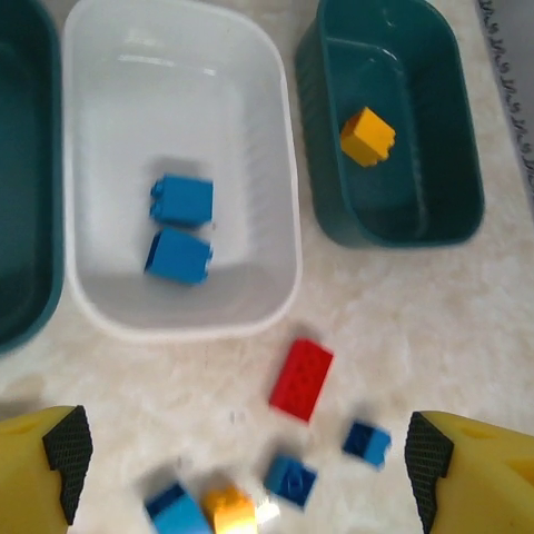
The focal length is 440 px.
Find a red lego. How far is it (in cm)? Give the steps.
Location: (303, 375)
Endpoints: (288, 413), (316, 344)
Span in pixels = √((316 - 288)² + (413 - 344)²) = 74 px
True span ≈ 6.1 cm
Distance = focal length × true span / span in pixels = 440 × 6.1 / 74 = 36.3 cm
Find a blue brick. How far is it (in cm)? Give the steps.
Location: (181, 197)
Endpoints: (154, 199), (212, 203)
Span in pixels = √((212 - 154)² + (203 - 199)²) = 58 px
True span ≈ 4.4 cm
Distance = focal length × true span / span in pixels = 440 × 4.4 / 58 = 33.4 cm
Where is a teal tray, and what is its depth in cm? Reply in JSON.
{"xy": [384, 56], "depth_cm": 47.0}
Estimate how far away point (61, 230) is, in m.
0.26
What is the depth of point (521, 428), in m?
0.48
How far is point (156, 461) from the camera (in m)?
0.33
